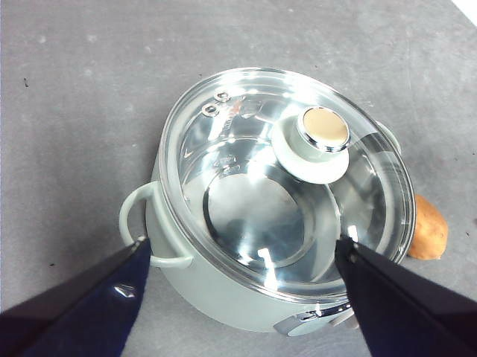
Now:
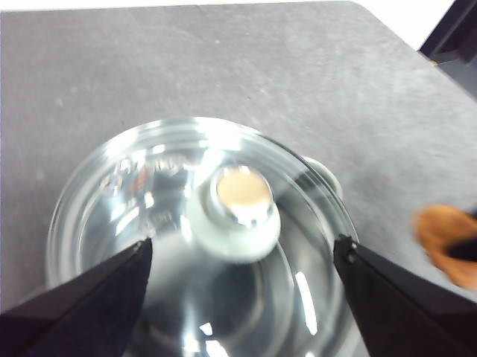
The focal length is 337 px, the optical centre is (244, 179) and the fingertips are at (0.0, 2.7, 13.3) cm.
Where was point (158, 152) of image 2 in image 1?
[251, 93]
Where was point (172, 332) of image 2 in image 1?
[233, 247]
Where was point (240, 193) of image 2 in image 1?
[321, 128]
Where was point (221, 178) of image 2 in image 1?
[308, 111]
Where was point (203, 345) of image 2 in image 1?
[257, 262]
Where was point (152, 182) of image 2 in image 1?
[238, 121]
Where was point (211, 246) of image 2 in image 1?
[289, 167]
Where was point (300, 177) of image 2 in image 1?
[366, 136]
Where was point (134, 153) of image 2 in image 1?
[232, 89]
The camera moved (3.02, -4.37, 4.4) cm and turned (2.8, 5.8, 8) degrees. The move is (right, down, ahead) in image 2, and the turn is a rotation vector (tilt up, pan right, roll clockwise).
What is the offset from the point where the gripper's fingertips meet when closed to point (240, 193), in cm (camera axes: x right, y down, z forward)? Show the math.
Match in image 1: (321, 128)
Lens distortion: small
Corrected for the turn = (321, 128) rotated by (-2.8, -5.8, -8) degrees = (279, 138)
Shift in y = 138 - 193 = -55 px
Pixels from centre = 138 - 179 = -41 px
Depth = (focal length · move down - pixels from centre · move ahead) / shift = (337 · (-4.37) - (-41) · 4.4) / (-55) = (-1472.69 - (-180.4)) / (-55) = -1292.29 / (-55) = 23.5 cm
Right of the camera = (x - centre x) · depth / focal length = (240 - 244) · 23.5 / 337 = -0.3 cm
Down from the camera = (y - centre y) · depth / focal length = (193 - 179) · 23.5 / 337 = 1.0 cm
From the fingertips = (right, down, depth) - fingertips = (-0.3, 1.0, 23.5) - (0.0, 2.7, 13.3) = (-0.3, -1.7, 10.2) cm
Would the fingertips close on that exact spot? no
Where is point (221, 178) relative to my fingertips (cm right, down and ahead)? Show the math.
Match in image 1: (308, 111)
Lens distortion: small
Corrected for the turn = (308, 111) rotated by (-2.8, -5.8, -8) degrees = (264, 123)
Shift in y = 123 - 178 = -55 px
Pixels from centre = 123 - 179 = -56 px
Depth = (focal length · move down - pixels from centre · move ahead) / shift = (337 · (-4.37) - (-56) · 4.4) / (-55) = (-1472.69 - (-246.4)) / (-55) = -1226.29 / (-55) = 22.3 cm
Right of the camera = (x - centre x) · depth / focal length = (221 - 244) · 22.3 / 337 = -1.5 cm
Down from the camera = (y - centre y) · depth / focal length = (178 - 179) · 22.3 / 337 = -0.1 cm
From the fingertips = (right, down, depth) - fingertips = (-1.5, -0.1, 22.3) - (0.0, 2.7, 13.3) = (-1.5, -2.8, 9.0) cm
Would the fingertips close on that exact spot? no
